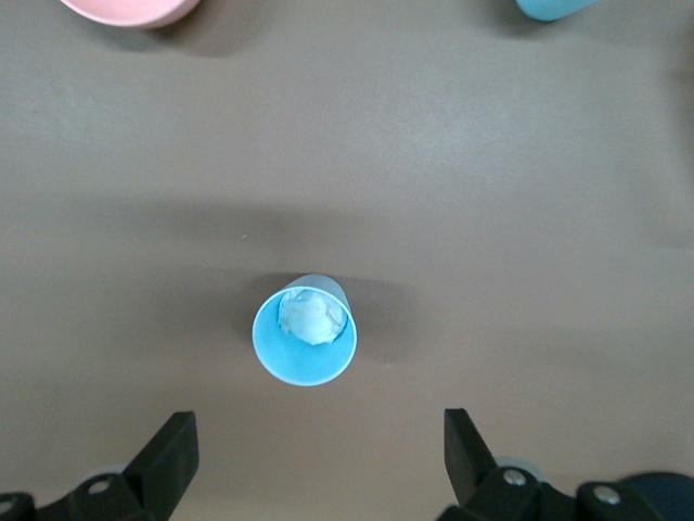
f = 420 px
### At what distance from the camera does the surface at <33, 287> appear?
about 386 millimeters

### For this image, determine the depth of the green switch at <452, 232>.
I can't tell, because I don't see any green switch.

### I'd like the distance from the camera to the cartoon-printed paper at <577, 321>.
I don't see a cartoon-printed paper.

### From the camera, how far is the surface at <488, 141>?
about 345 millimeters

